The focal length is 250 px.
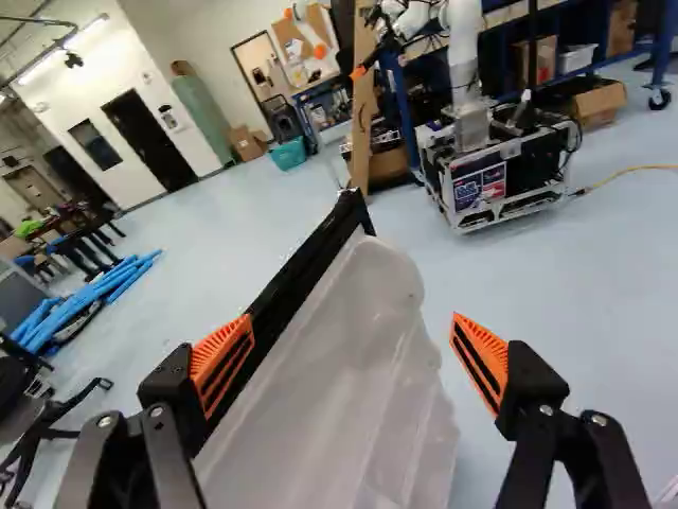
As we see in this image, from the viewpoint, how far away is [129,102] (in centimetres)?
484.0

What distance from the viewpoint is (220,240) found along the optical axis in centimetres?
265.3

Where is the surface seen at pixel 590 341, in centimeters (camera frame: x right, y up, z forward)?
(78.7, -25.1, 81.2)

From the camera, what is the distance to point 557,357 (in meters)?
0.808

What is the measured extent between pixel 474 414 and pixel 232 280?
5.786ft

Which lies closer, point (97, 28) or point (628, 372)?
point (628, 372)

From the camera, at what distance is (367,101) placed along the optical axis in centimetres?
175.8

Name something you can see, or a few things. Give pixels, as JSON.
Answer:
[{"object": "white door liner", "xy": [350, 371]}]

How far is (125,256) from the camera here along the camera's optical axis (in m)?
3.411

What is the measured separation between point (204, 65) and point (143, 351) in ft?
20.872

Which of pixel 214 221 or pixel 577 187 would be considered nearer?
pixel 577 187

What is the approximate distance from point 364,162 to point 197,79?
18.973ft

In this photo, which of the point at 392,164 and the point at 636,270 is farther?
the point at 392,164

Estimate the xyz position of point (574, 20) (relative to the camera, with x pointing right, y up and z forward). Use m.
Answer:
(1.565, 1.704, 1.661)

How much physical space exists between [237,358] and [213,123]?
6862mm

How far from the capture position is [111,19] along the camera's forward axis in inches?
161.57

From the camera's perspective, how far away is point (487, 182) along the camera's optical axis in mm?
1219

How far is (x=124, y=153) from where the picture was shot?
5311 millimetres
